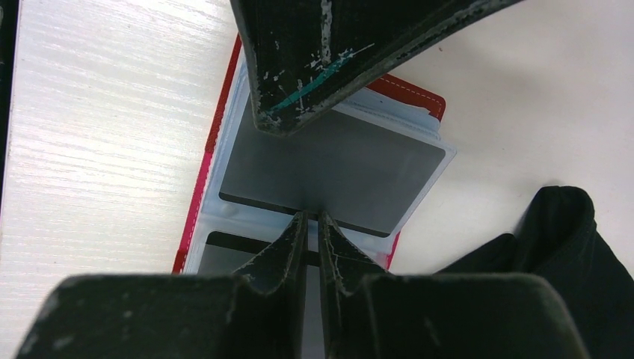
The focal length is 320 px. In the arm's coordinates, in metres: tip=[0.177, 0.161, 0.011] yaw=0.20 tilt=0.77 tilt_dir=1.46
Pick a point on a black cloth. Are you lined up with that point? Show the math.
Black cloth: pixel (558, 250)
Where the gripper would land, going straight down: (307, 213)
Gap right in the picture ~ 0.136 m
Gap up in the picture ~ -0.024 m
Picture right, in the arm's axes = (cos(yaw), sin(yaw)) = (cos(0.20), sin(0.20)) = (0.980, 0.199)
Picture up, in the arm's axes = (-sin(yaw), cos(yaw)) = (-0.199, 0.980)
Move = gap right * picture right + gap up * picture up = 0.136 * (0.980, 0.199) + (-0.024) * (-0.199, 0.980) = (0.138, 0.004) m
New position = tip + move = (0.177, 0.161) + (0.138, 0.004) = (0.315, 0.165) m
Distance to move = sqrt(0.138**2 + 0.004**2) = 0.138 m
Lined up (within 0.02 m)? 0.138 >= 0.02, so no
